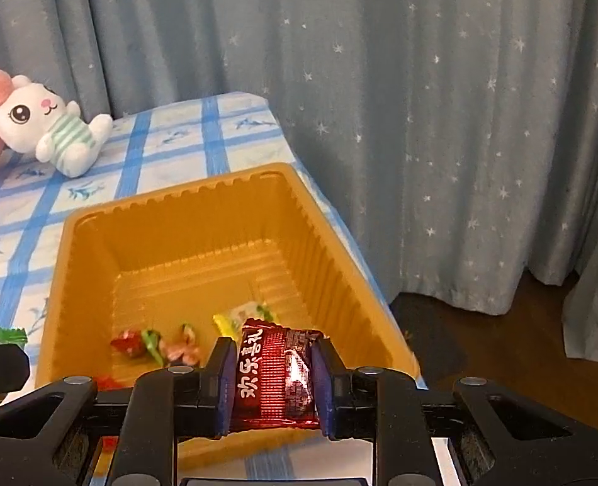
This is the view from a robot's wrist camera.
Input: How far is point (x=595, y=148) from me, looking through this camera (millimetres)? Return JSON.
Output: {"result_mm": 1058}
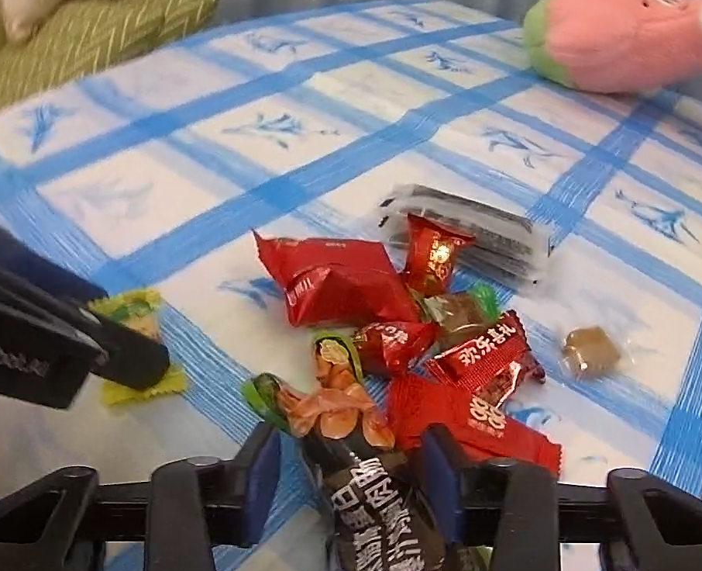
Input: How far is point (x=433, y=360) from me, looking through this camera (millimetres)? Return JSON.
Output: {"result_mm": 211}
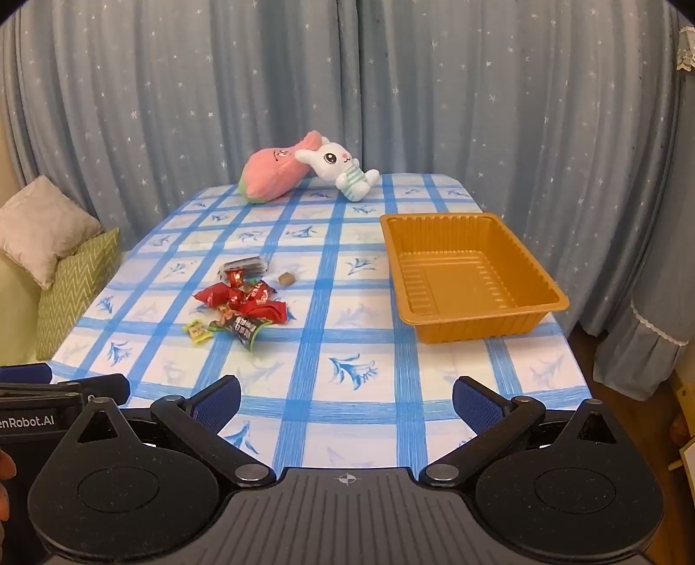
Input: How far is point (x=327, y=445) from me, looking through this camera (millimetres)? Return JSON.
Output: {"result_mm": 291}
